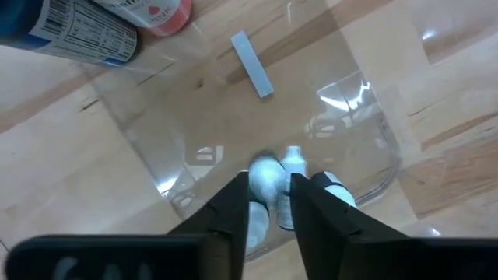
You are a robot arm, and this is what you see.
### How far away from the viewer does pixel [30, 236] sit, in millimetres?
182 mm

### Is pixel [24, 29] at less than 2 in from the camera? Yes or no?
No

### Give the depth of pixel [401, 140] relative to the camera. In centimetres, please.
16.0 cm

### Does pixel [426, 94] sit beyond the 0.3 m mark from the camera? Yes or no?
No

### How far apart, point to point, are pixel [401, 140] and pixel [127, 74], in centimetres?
17.9 cm

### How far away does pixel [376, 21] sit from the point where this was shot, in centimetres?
15.0 cm

